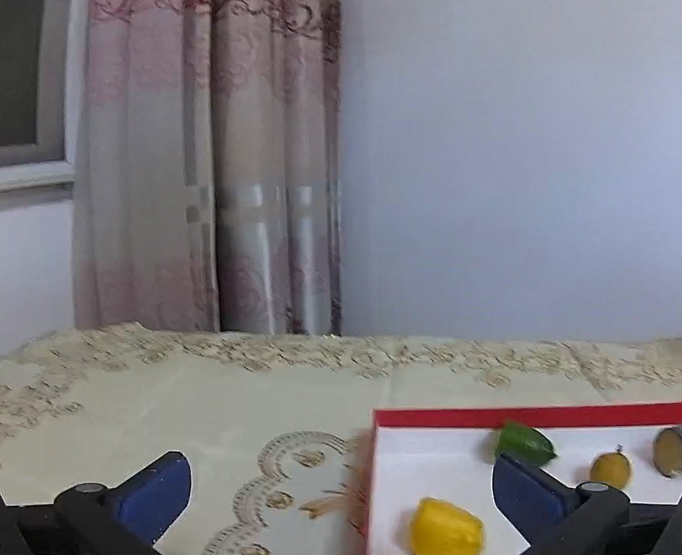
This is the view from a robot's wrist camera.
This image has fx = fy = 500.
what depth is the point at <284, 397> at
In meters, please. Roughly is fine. 0.43 meters.
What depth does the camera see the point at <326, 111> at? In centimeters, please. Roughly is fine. 121 centimeters.
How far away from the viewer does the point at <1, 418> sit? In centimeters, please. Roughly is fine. 38 centimeters.
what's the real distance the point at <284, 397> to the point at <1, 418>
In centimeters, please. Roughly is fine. 28 centimeters.
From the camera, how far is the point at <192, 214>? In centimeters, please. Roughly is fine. 84 centimeters.
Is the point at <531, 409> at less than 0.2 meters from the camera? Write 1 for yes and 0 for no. 0
